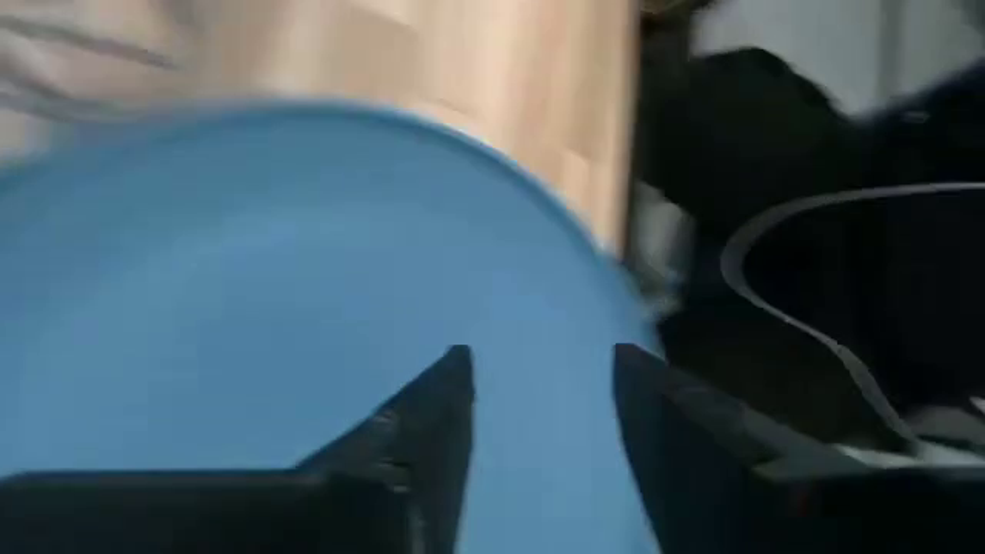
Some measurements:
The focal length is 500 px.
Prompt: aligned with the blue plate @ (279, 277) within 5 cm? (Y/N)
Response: N

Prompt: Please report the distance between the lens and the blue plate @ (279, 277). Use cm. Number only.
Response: 18.9

